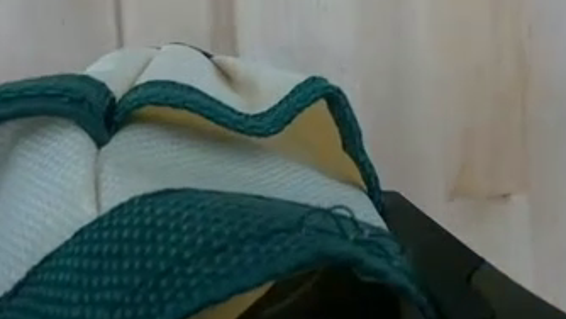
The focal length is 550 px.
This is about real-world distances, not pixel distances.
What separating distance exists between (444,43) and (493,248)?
96mm

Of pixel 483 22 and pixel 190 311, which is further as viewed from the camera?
pixel 483 22

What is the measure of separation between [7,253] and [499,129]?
0.22 metres

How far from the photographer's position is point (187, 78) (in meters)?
0.09

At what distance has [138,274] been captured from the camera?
0.217 ft

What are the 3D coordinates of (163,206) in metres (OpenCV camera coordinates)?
(-0.015, 0.006, 0.070)

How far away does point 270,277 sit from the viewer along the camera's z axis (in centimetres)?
6.6

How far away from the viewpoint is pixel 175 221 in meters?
0.07

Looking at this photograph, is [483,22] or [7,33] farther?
[483,22]

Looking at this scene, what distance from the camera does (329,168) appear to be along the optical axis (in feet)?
0.30

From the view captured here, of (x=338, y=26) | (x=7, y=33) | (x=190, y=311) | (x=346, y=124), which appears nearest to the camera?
(x=190, y=311)

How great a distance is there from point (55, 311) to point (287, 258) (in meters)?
0.03

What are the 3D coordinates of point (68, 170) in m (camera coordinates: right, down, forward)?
(-0.028, 0.001, 0.075)

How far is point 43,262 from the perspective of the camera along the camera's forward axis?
0.07 m

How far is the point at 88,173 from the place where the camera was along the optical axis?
7.5 centimetres

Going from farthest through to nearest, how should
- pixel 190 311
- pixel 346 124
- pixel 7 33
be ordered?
pixel 7 33
pixel 346 124
pixel 190 311

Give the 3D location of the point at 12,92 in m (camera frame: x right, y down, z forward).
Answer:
(-0.038, -0.010, 0.079)

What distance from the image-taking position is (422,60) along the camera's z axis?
23.7 centimetres

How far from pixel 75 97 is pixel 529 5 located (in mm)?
230

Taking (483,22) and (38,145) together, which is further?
(483,22)

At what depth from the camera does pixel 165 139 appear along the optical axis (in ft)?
0.27

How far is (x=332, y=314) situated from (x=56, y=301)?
0.106 feet

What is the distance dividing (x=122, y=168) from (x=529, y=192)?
0.22 meters
